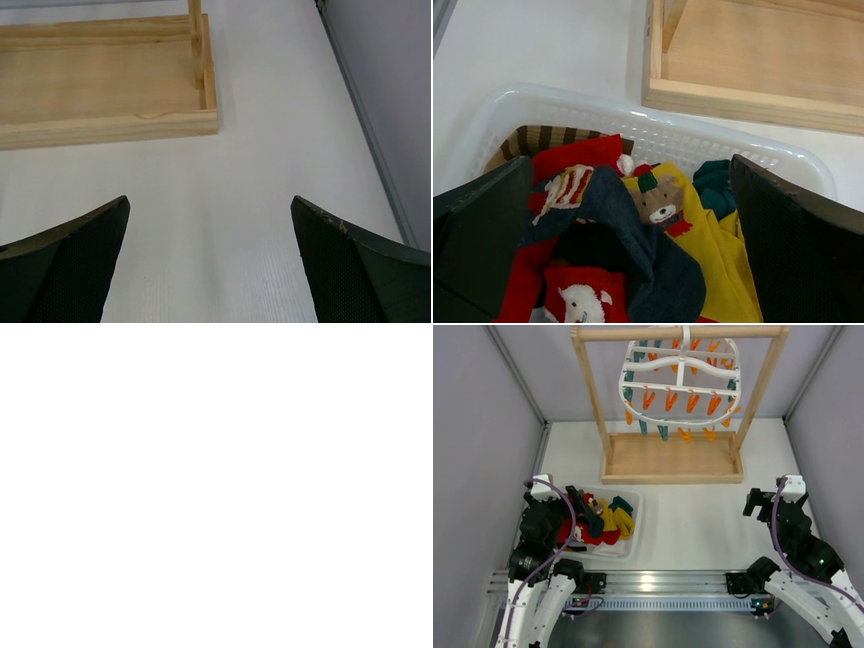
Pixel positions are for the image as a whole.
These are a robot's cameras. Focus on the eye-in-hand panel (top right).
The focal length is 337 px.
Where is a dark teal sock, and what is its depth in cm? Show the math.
Location: (717, 180)
Edges: (710, 160), (717, 218)
Size in the image = √((717 - 710)² + (218 - 160)²) = 58 px
Actual size ≈ 6.1 cm
Distance from the camera = focal length × actual size / size in the image = 337 × 6.1 / 58 = 35.4 cm
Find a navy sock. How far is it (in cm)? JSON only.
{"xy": [643, 236], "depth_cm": 28.4}
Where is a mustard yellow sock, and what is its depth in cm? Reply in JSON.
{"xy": [724, 258], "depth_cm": 28.0}
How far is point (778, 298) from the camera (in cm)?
10.0
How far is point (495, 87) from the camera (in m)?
0.435
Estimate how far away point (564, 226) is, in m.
0.250
